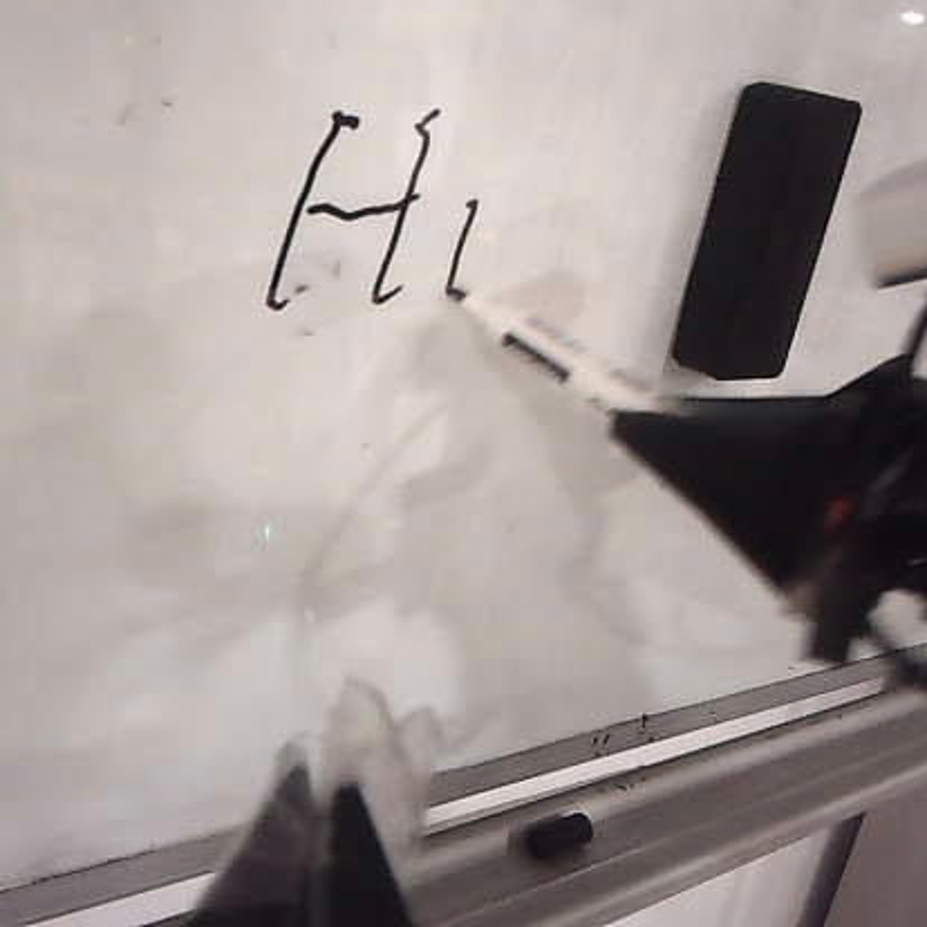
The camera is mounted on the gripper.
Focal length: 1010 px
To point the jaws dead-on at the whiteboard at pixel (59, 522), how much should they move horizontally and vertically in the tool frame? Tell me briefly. Move 10.3cm to the left and 11.1cm down.
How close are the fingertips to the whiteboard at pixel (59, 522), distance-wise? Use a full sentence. The whiteboard at pixel (59, 522) is located 24.5cm from the end effector's fingertips.
